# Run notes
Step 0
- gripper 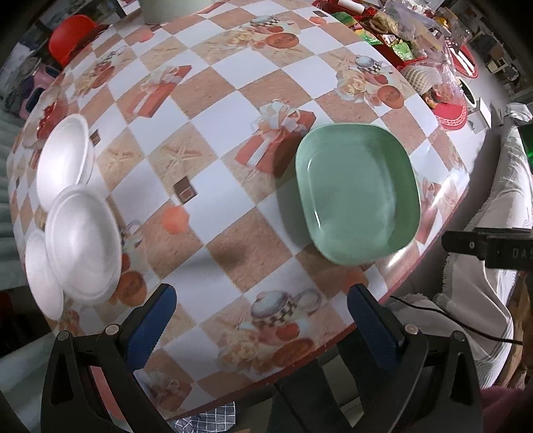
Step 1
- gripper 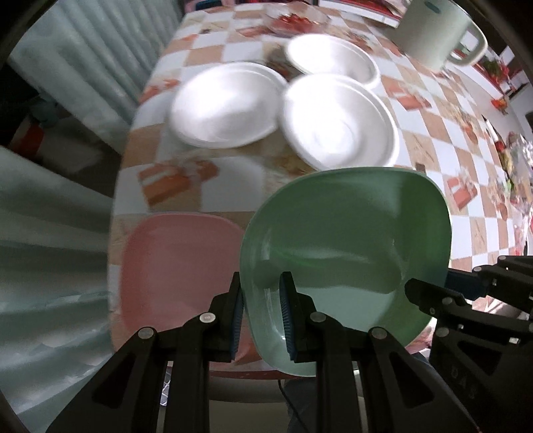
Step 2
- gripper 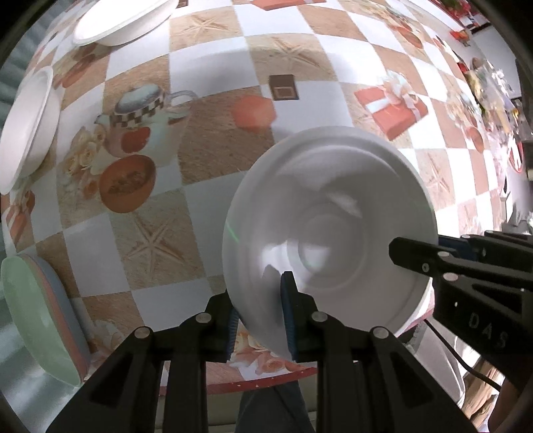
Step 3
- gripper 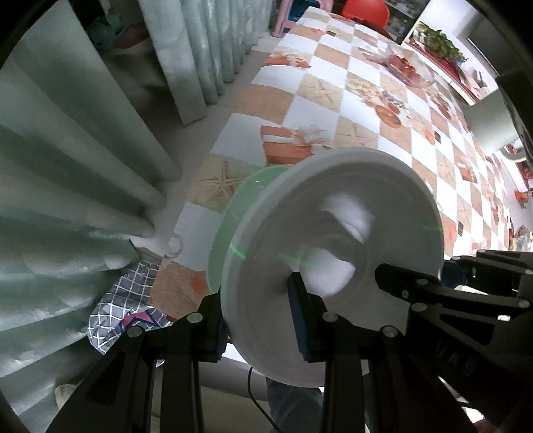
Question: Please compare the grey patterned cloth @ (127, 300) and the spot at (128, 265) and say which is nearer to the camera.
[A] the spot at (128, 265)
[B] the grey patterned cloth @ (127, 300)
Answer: B

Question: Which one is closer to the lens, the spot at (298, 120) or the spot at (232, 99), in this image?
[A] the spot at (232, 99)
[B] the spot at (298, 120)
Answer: B

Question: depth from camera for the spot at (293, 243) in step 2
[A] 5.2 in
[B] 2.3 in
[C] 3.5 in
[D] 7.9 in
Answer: A

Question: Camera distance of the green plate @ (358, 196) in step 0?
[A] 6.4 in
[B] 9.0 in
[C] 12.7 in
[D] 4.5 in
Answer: B

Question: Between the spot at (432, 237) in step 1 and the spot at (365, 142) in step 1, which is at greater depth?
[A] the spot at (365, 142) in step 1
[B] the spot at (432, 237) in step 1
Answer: A

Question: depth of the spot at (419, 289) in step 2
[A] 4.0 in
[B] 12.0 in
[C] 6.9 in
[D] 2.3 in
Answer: A

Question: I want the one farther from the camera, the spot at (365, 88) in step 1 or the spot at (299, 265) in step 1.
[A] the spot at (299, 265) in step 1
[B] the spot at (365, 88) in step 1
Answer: B

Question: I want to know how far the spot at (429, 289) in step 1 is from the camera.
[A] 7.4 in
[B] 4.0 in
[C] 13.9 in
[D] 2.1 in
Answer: B

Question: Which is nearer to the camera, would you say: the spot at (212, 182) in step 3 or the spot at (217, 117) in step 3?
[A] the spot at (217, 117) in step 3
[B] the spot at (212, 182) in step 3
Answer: B

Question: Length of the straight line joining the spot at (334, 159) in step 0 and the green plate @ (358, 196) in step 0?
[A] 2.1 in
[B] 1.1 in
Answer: A

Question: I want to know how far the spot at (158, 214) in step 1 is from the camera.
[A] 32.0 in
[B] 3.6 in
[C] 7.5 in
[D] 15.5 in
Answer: C

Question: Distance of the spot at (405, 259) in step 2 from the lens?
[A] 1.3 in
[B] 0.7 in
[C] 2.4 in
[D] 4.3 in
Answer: D

